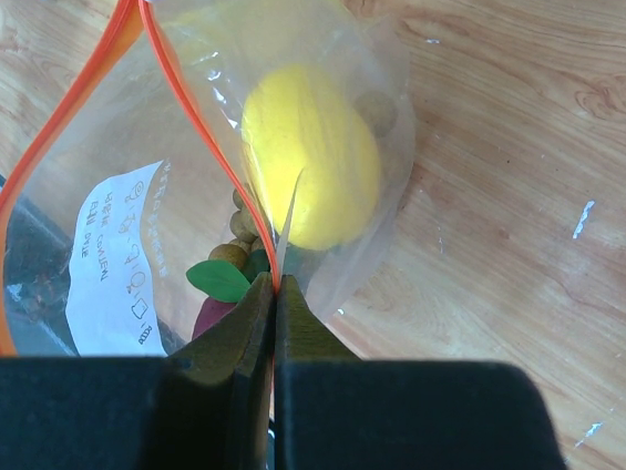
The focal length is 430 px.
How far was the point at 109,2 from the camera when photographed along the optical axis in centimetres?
42.1

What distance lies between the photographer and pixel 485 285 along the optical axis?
1.026 feet

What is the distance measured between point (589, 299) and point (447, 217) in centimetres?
10.4

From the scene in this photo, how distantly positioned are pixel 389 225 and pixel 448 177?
0.06 m

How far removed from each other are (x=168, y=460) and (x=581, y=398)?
0.34 metres

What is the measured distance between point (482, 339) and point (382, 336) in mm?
75

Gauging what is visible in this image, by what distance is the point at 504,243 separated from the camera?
30.3cm

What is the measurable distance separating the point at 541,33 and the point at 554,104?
4.6cm

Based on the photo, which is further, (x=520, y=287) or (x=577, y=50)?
(x=520, y=287)

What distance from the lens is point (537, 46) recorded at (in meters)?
0.28

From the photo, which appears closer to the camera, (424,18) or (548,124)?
(548,124)

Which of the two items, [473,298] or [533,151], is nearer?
[533,151]

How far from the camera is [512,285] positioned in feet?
1.00

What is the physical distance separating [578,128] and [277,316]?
0.26 meters

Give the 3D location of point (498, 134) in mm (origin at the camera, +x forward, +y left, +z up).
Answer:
(295, -125, 68)

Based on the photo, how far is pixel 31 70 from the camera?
0.49m

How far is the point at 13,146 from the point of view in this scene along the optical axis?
522mm

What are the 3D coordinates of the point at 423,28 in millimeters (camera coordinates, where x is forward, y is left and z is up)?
(304, -78, 146)

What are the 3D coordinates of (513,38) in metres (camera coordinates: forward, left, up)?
(0.282, -0.131, 0.128)

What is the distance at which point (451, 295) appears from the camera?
32.4 cm

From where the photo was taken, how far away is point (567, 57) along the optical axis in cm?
27.1
